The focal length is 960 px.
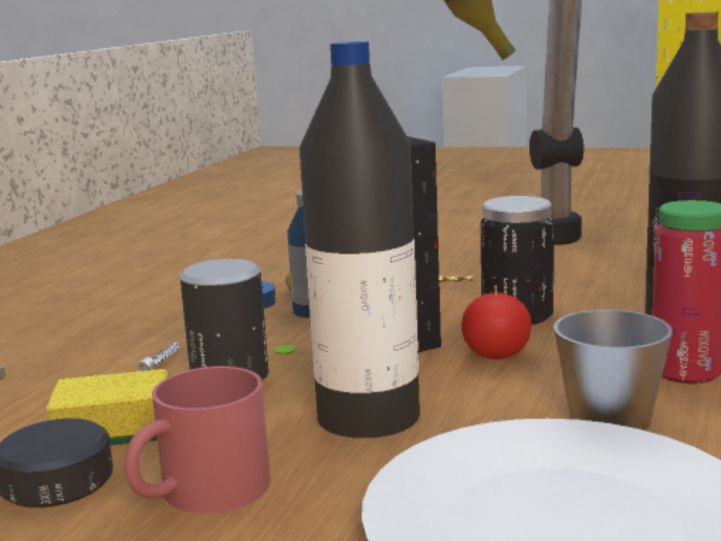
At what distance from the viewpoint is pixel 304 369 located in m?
0.929

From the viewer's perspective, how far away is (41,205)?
1.569 m

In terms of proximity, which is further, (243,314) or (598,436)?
(243,314)

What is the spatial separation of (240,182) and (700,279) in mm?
1201

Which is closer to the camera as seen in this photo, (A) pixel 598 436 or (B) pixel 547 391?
(A) pixel 598 436

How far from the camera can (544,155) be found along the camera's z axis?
128.8 cm

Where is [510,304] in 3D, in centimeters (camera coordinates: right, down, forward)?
(14.1, 3.2, 90.9)

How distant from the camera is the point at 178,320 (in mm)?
1092

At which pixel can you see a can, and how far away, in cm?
[224,315], 85.8 cm

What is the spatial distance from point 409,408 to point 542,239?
288mm

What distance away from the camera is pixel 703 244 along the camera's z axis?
81.1 cm

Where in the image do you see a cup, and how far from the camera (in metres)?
[612,371], 0.737 metres

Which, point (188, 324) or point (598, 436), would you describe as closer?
point (598, 436)

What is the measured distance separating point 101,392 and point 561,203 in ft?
2.426

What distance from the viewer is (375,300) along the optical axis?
0.749 m

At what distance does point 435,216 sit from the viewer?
0.929 metres

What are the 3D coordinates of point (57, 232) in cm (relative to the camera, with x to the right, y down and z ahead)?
(-49.0, -6.2, 154.9)

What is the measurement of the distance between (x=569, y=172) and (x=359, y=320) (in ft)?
2.140

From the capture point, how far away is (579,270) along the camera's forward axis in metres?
1.201
